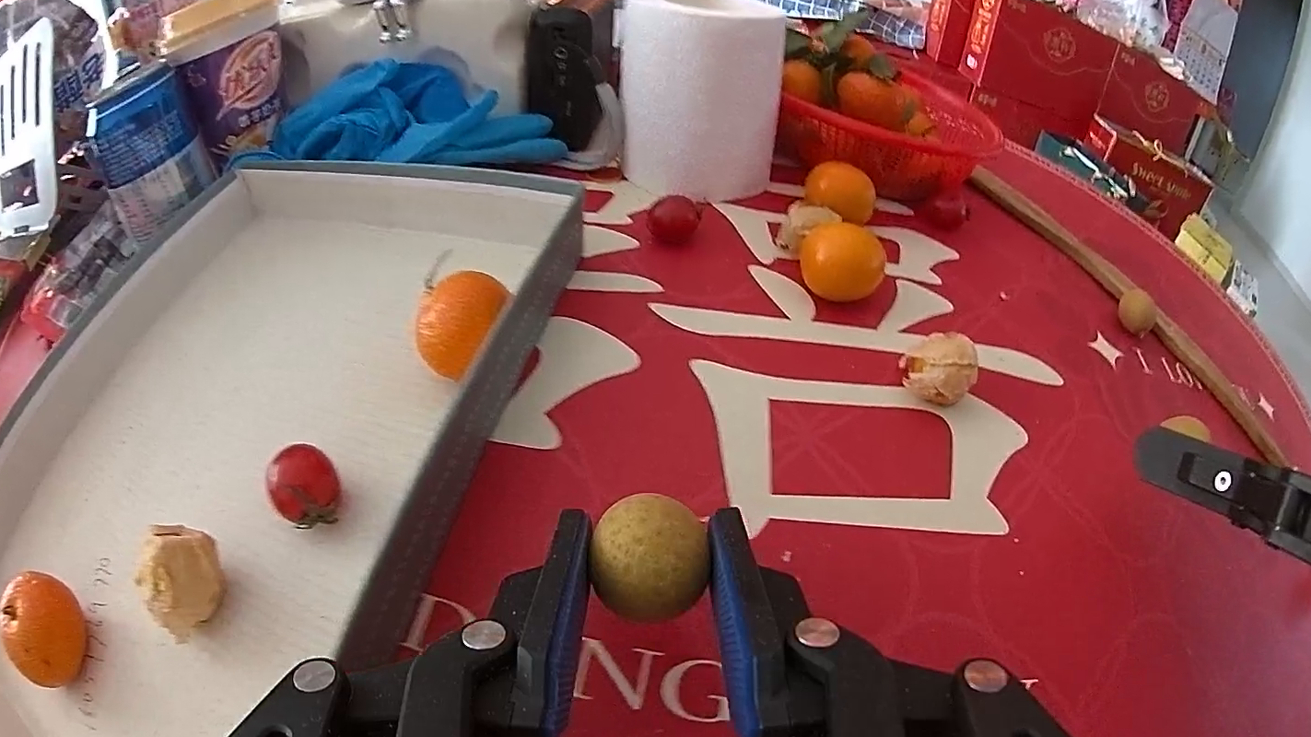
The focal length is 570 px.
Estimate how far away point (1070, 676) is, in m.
0.12
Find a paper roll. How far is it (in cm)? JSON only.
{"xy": [702, 89], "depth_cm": 23.4}
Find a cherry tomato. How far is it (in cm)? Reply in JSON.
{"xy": [301, 485], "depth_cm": 13.5}
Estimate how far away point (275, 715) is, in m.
0.05
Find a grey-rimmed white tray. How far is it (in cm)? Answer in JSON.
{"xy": [514, 354], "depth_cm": 18.0}
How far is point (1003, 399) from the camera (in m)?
0.20
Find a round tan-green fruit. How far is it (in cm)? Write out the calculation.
Pixel: (650, 555)
Opposite edges: (649, 493), (649, 622)
Apparent span = 622 − 493 = 129 px
Physical span ≈ 2.6 cm
Distance = focal length × physical span / apparent span = 570 × 2.6 / 129 = 11.5 cm
